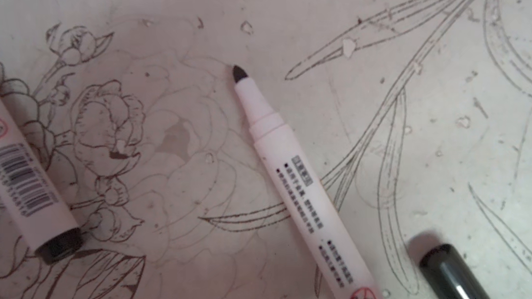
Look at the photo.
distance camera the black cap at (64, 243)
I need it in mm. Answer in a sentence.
Judging by eye, the black cap at (64, 243) is 111 mm from the camera.

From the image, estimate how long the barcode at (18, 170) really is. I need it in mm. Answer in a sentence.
The maximum extent of the barcode at (18, 170) is roughly 23 mm.

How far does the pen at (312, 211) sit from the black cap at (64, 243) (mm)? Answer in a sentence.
Taking depth into account, the black cap at (64, 243) and the pen at (312, 211) are 83 mm apart.

